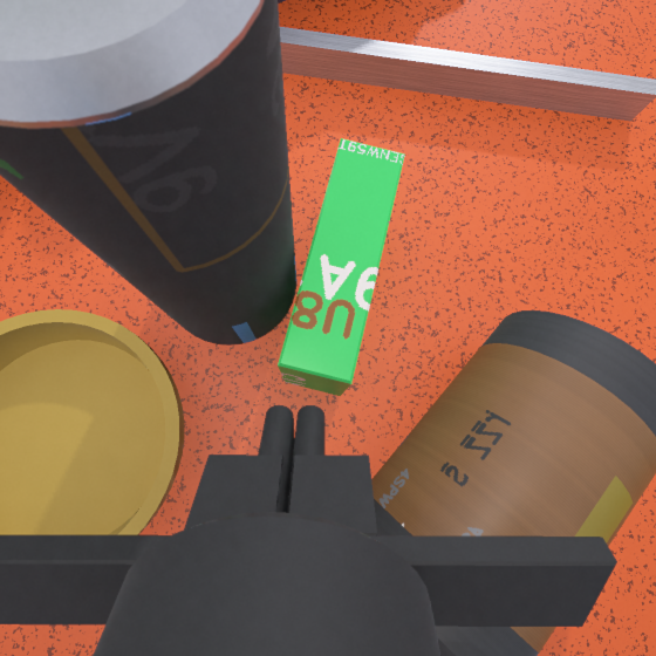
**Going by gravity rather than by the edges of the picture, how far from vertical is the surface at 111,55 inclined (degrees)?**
45

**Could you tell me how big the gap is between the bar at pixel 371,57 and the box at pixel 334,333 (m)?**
0.07

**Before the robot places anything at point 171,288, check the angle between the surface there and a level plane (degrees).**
90

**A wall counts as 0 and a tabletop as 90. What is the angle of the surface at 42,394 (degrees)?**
90

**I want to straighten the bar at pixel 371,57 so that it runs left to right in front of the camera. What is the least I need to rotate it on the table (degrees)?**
7

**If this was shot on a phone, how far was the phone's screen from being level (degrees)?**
14

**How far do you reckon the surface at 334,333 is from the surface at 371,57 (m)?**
0.14

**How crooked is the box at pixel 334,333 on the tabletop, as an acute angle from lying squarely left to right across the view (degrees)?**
76

